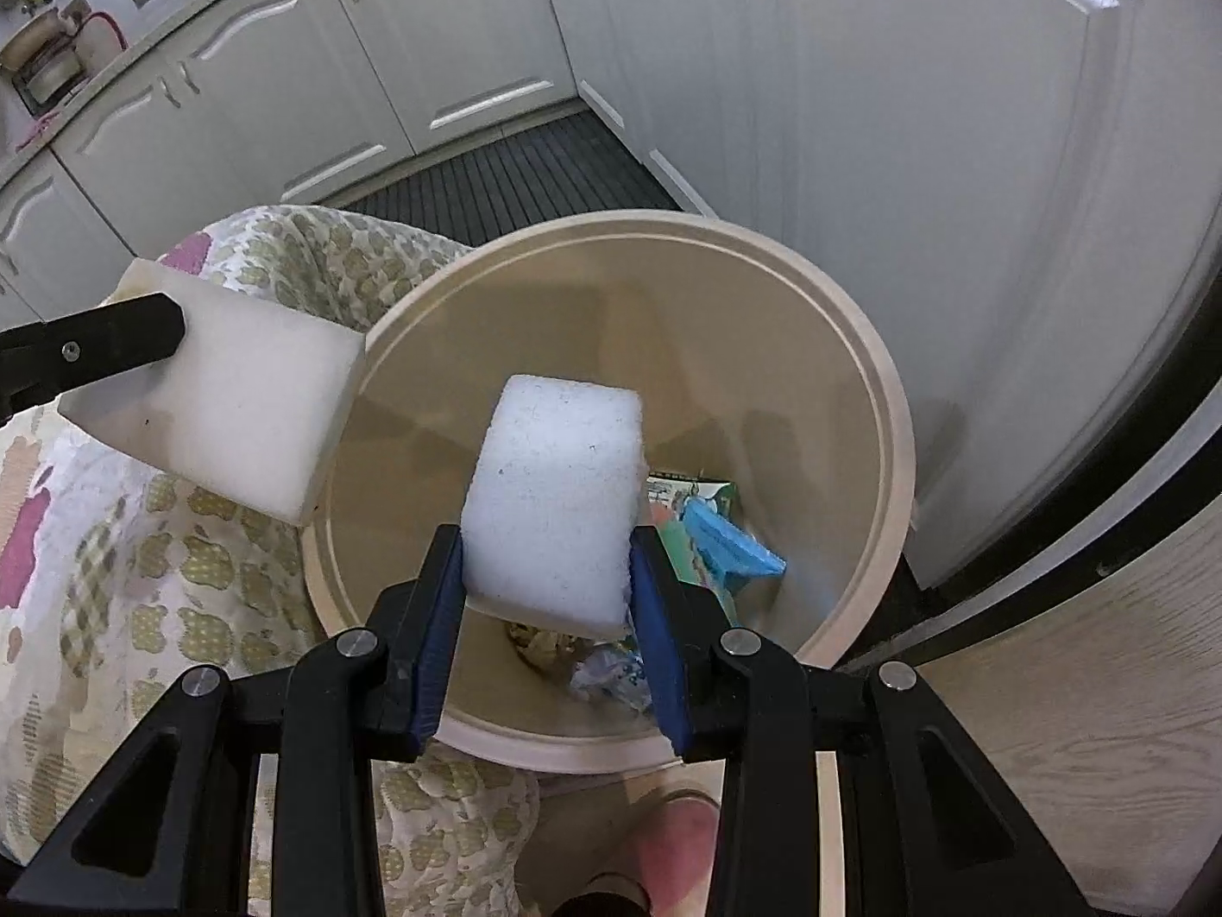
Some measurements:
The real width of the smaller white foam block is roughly 39 mm.
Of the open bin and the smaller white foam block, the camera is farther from the open bin.
